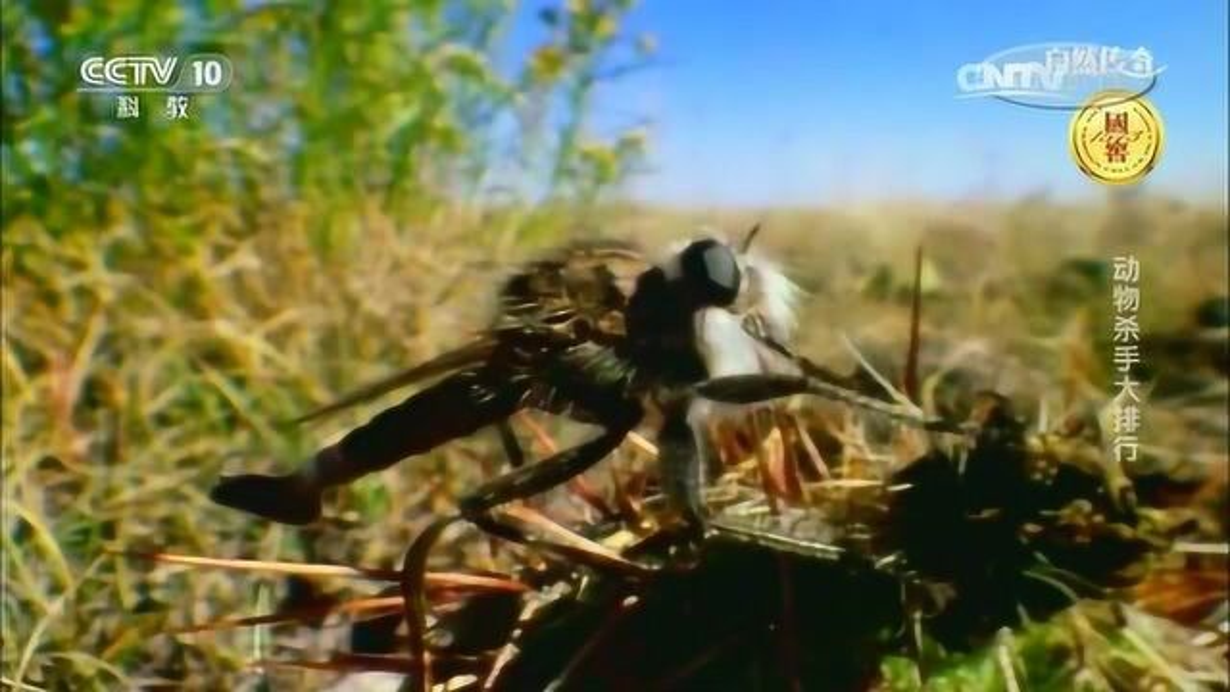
Find the depth of the robber fly. No need to be exact. Tell me briefly. Answer: Relative to the camera, the robber fly sits at a depth of 10 centimeters.
From the camera, how far is point column 487, row 462? No need to be exact. Tell me briefly. Answer: The distance between the lens and point column 487, row 462 is 10 centimeters.
depth of point column 925, row 243
No need to be exact. Tell me briefly. Answer: Point column 925, row 243 sits 10 centimeters from the camera.
Need depth of point column 358, row 352 from the camera. No need to be exact. Tell me briefly. Answer: Looking through the camera, point column 358, row 352 is about 10 centimeters away.
How far into the scene is point column 537, row 418, counting from the camera? No need to be exact. Tell me briefly. Answer: Point column 537, row 418 is at a depth of 10 centimeters.
